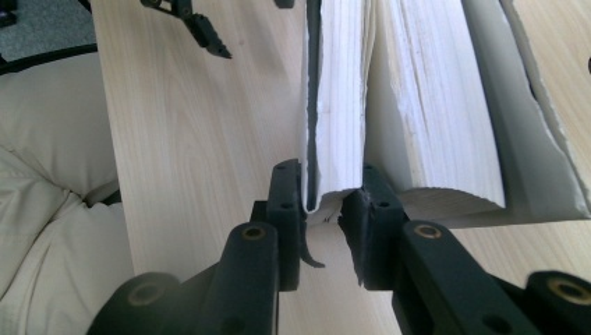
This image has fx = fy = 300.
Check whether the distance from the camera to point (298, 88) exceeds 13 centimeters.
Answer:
yes
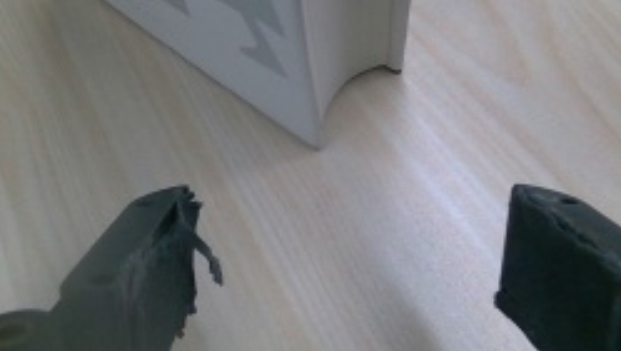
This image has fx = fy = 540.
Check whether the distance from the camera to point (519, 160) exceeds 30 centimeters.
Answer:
no
